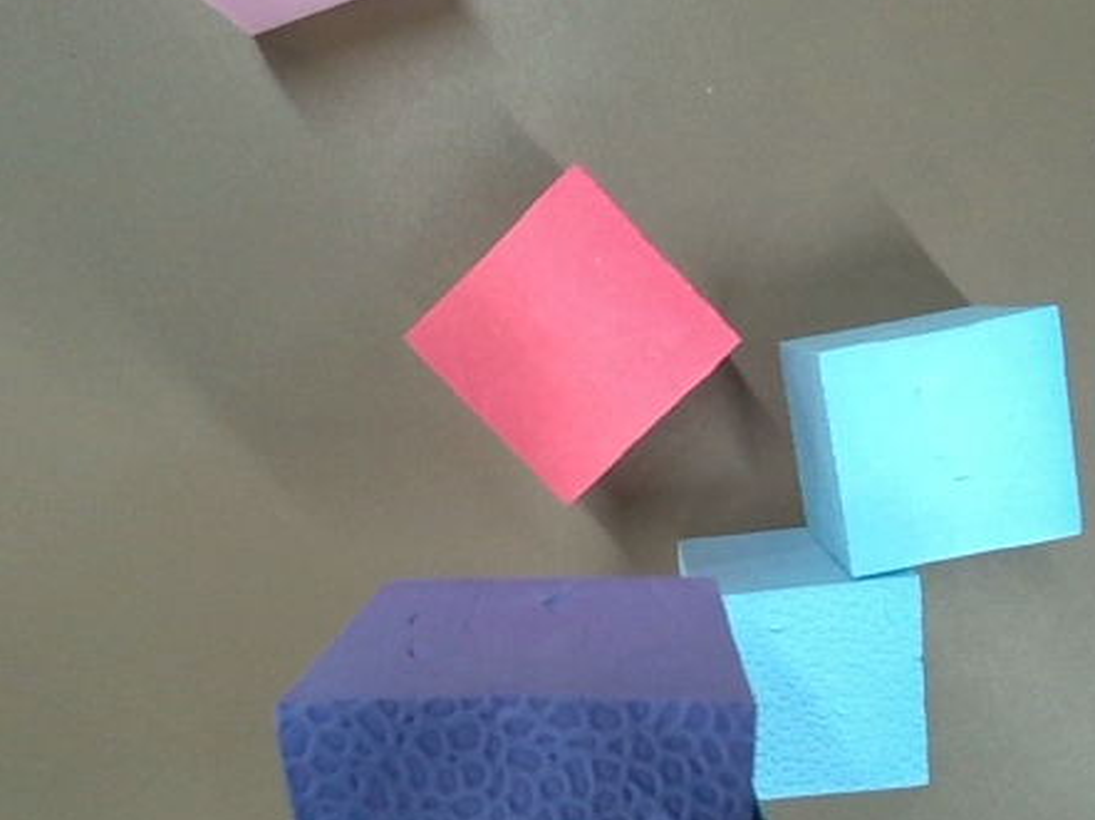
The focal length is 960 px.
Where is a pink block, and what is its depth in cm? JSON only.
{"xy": [573, 338], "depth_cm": 24.1}
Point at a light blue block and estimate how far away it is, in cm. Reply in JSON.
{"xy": [930, 424], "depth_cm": 24.3}
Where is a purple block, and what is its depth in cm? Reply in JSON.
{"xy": [519, 754], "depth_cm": 12.4}
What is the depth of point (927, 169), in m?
0.289
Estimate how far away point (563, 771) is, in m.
0.124
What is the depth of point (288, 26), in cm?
28.5
